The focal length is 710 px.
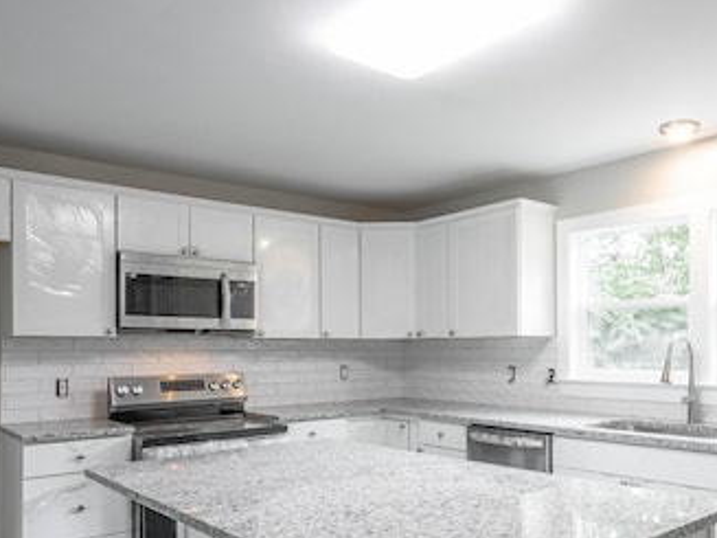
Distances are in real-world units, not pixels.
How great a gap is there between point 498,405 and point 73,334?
8.26 feet

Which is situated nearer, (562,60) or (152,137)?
(562,60)

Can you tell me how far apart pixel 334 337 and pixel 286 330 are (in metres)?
0.35

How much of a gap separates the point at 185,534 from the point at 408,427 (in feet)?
7.07

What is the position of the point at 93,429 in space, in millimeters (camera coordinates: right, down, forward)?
(-1264, 793, 3631)

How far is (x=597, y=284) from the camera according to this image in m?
4.10

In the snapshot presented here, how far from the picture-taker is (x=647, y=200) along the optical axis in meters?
3.72

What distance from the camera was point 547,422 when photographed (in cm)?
351

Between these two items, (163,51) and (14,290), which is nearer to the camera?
(163,51)

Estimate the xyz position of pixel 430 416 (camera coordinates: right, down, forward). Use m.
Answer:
(0.44, 0.89, 4.18)

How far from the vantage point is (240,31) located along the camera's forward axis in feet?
8.39

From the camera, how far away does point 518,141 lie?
3.66 m

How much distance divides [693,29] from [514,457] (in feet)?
7.17

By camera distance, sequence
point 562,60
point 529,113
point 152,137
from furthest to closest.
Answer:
point 152,137 → point 529,113 → point 562,60

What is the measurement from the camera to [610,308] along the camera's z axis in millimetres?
3969

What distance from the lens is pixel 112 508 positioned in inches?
142

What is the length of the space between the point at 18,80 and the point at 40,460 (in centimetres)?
165

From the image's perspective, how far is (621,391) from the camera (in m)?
3.74

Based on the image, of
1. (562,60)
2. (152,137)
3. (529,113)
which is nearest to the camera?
(562,60)

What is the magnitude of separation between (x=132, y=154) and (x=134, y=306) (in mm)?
829

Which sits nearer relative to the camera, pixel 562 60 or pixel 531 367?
pixel 562 60

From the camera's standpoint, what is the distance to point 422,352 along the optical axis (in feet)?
17.5

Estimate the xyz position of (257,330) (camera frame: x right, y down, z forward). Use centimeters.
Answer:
(-59, 39, 447)
